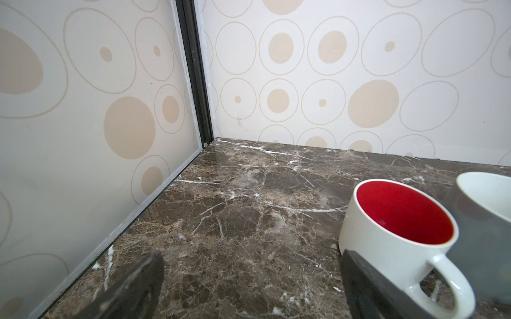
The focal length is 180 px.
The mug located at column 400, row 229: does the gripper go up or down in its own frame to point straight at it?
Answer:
Down
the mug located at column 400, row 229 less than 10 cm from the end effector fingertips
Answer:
No
